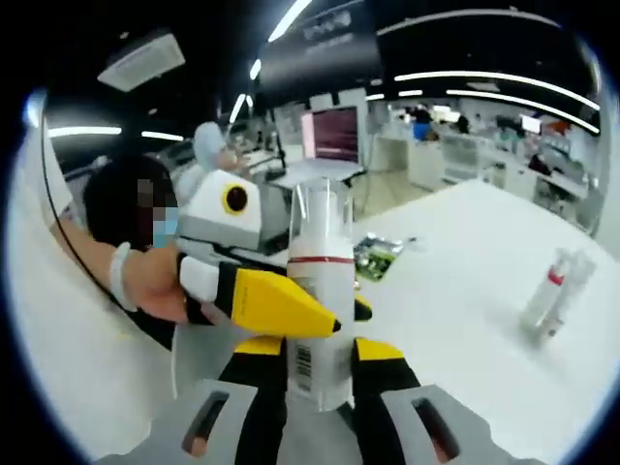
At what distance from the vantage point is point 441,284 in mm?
378

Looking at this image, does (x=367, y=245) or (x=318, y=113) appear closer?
(x=367, y=245)

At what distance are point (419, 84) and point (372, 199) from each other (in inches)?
153.72

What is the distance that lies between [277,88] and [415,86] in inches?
201.21

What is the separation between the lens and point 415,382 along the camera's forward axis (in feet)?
0.199

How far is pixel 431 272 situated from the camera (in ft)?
1.357

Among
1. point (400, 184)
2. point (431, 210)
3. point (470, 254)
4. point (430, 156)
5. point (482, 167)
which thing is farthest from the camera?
point (400, 184)

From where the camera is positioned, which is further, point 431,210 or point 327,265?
point 431,210

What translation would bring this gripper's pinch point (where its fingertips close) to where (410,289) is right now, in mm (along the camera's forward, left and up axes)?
(259, -167, -40)

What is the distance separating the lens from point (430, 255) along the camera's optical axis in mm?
462

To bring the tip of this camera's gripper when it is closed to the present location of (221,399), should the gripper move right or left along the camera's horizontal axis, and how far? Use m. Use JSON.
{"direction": "left", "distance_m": 0.046}

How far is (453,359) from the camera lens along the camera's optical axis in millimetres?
238

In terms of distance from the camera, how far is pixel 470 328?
274 millimetres

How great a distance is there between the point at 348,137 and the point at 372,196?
2.181 metres

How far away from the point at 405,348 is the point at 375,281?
168mm

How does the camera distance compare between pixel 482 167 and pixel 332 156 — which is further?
pixel 482 167

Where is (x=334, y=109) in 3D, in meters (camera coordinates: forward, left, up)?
(0.650, -0.043, 0.494)

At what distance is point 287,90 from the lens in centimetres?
64.7

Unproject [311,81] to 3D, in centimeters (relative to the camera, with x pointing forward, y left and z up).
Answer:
(56.4, 4.1, 57.0)

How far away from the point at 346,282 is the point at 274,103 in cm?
90.7

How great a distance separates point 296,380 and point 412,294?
34.6 centimetres

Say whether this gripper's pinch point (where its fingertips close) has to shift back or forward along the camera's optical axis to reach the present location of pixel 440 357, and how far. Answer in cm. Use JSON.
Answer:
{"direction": "forward", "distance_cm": 12.2}

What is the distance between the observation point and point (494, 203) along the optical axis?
648mm

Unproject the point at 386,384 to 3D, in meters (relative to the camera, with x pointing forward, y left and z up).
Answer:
(0.062, -0.024, -0.054)

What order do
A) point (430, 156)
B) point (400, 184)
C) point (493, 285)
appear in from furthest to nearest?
point (400, 184) → point (430, 156) → point (493, 285)

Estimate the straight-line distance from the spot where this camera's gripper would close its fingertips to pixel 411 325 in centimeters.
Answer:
25.4

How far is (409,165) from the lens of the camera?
8.898 feet
